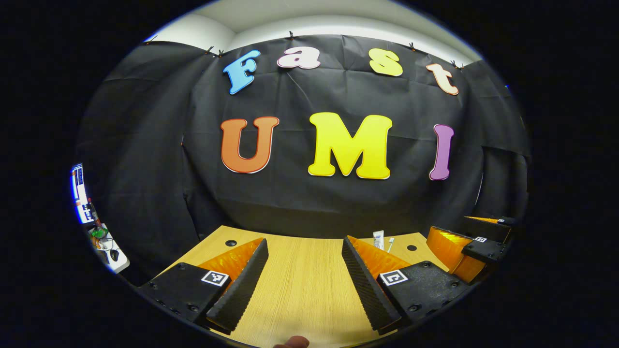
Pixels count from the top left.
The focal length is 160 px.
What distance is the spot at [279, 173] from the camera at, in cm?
about 51.4 cm
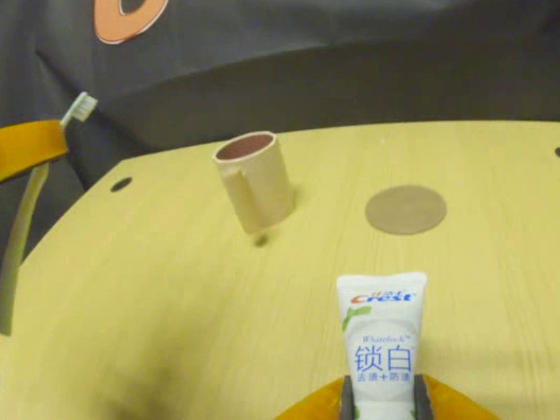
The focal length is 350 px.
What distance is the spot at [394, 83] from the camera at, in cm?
about 57.3 cm
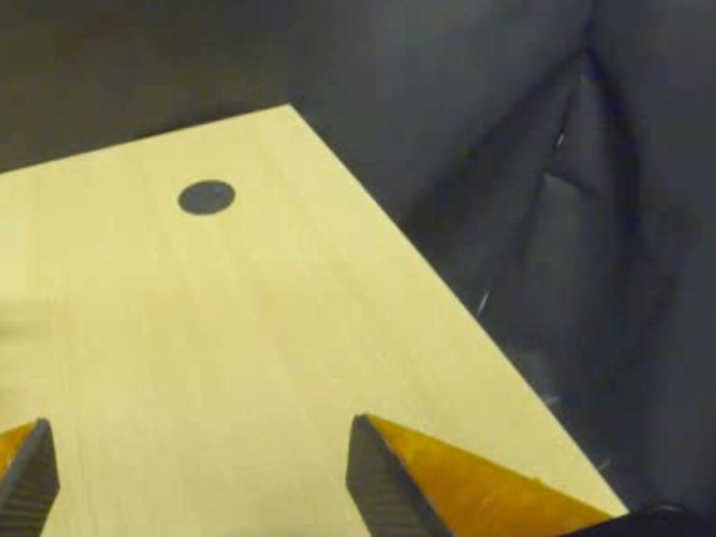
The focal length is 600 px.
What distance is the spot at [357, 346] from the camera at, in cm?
about 43.4 cm
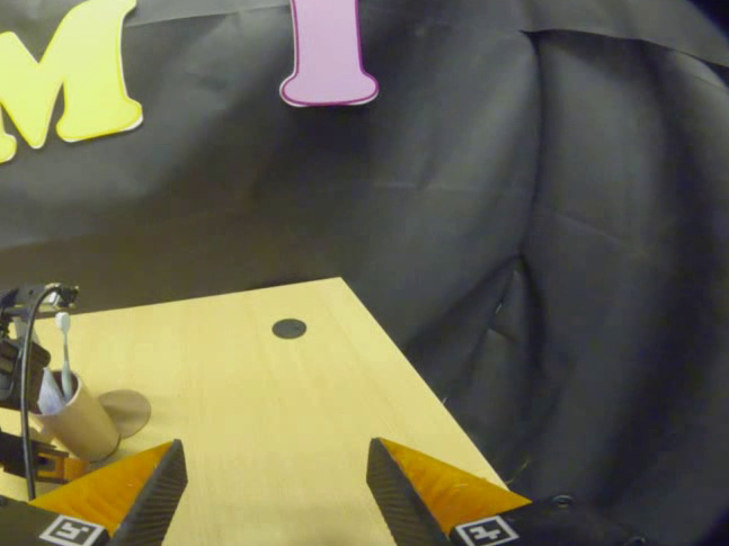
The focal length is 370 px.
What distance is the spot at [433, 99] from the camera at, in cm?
about 59.7 cm
